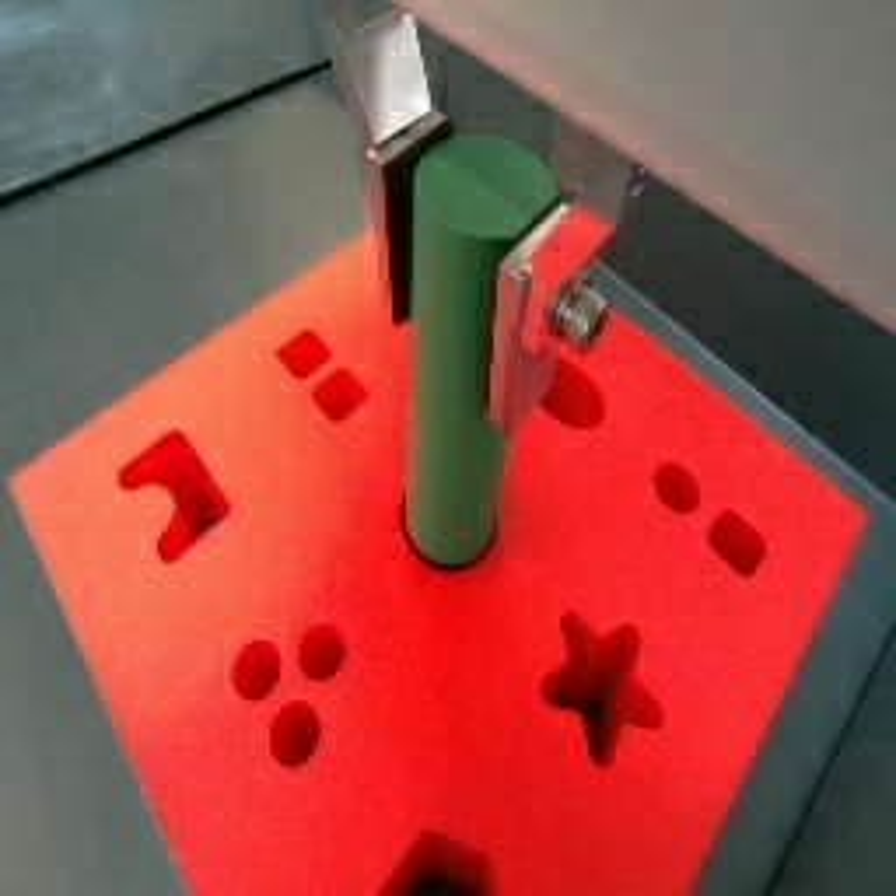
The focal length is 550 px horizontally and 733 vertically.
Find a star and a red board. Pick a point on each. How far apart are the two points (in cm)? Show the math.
Star: pixel (596, 684), depth: about 19.3 cm
Red board: pixel (299, 701), depth: about 16.5 cm
Offset across the image: about 9.9 cm
Depth offset = 19.3 - 16.5 = 2.8 cm
Distance = sqrt(offset across the image^2 + depth offset^2) = sqrt(9.9^2 + 2.8^2) = 10.3 cm
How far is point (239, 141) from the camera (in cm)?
41.3
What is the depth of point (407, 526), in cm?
19.2
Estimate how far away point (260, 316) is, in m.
0.247
